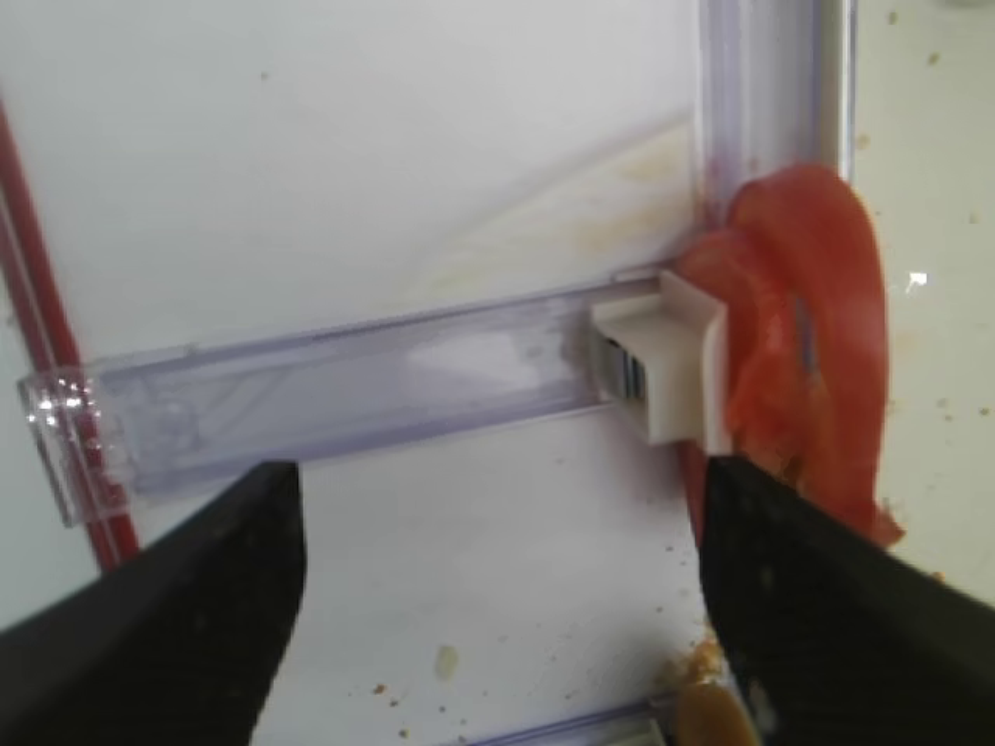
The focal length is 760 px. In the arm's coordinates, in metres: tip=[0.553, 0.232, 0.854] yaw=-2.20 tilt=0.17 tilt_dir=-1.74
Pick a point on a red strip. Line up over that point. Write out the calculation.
Red strip: at (25, 268)
Going straight down, the gripper lands at: (452, 357)
Gap right in the image ≈ -0.096 m
Gap up in the image ≈ 0.027 m
Image right, in the arm's axes = (cos(yaw), sin(yaw)) = (cos(-2.20), sin(-2.20)) = (-0.589, -0.808)
Image up, in the arm's axes = (-sin(yaw), cos(yaw)) = (0.808, -0.589)
Move = gap right * image right + gap up * image up = -0.096 * (-0.589, -0.808) + 0.027 * (0.808, -0.589) = (0.078, 0.062) m
New position = tip + move = (0.553, 0.232) + (0.078, 0.062) = (0.631, 0.294) m
Distance to move = sqrt(0.078^2 + 0.062^2) = 0.100 m
Lined up before the move (within 0.02 m)? 0.100 >= 0.02, so no
